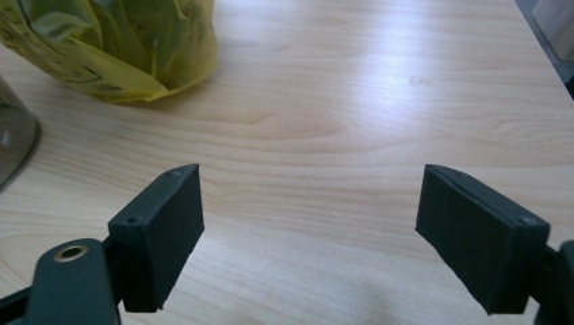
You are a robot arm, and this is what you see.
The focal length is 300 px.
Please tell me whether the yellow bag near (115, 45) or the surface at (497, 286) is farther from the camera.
yellow bag near (115, 45)
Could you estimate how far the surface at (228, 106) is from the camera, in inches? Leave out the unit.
8.6
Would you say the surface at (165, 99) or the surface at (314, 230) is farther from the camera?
surface at (165, 99)
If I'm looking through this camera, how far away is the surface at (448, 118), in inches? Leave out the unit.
7.8
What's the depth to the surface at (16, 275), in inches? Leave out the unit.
5.4
